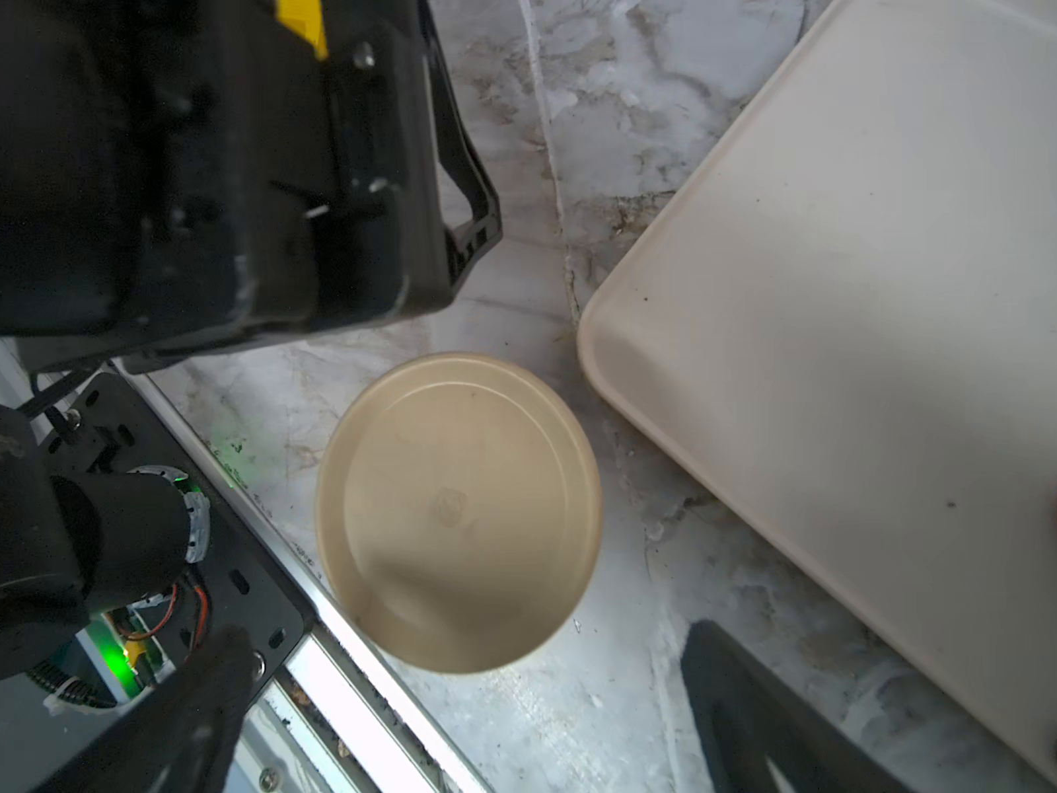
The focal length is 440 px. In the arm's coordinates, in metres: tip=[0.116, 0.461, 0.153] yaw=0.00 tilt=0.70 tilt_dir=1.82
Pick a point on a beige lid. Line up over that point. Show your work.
Beige lid: at (459, 491)
Where the gripper would land: (489, 619)
Offset right in the picture ≈ -0.008 m
Offset up in the picture ≈ 0.031 m
Picture right, in the arm's axes = (cos(yaw), sin(yaw)) = (cos(0.00), sin(0.00)) = (1.000, 0.000)
Picture up, in the arm's axes = (-sin(yaw), cos(yaw)) = (0.000, 1.000)
Move = offset right · picture right + offset up · picture up = -0.008 · (1.000, 0.000) + 0.031 · (0.000, 1.000) = (-0.008, 0.031) m
New position = tip + move = (0.116, 0.461) + (-0.008, 0.031) = (0.108, 0.492) m
Length of the move = √((-0.008)² + 0.031²) = 0.032 m
Lined up to begin with (within 0.02 m)? 0.032 ≥ 0.02, so no
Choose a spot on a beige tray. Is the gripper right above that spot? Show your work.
Beige tray: at (846, 328)
Where the gripper would land: (489, 619)
Offset right in the picture ≈ 0.152 m
Offset up in the picture ≈ 0.101 m
Picture right, in the arm's axes = (cos(yaw), sin(yaw)) = (cos(0.00), sin(0.00)) = (1.000, 0.000)
Picture up, in the arm's axes = (-sin(yaw), cos(yaw)) = (0.000, 1.000)
Move = offset right · picture right + offset up · picture up = 0.152 · (1.000, 0.000) + 0.101 · (0.000, 1.000) = (0.152, 0.101) m
New position = tip + move = (0.116, 0.461) + (0.152, 0.101) = (0.268, 0.562) m
Length of the move = √(0.152² + 0.101²) = 0.182 m
Lined up (within 0.02 m)? 0.182 ≥ 0.02, so no
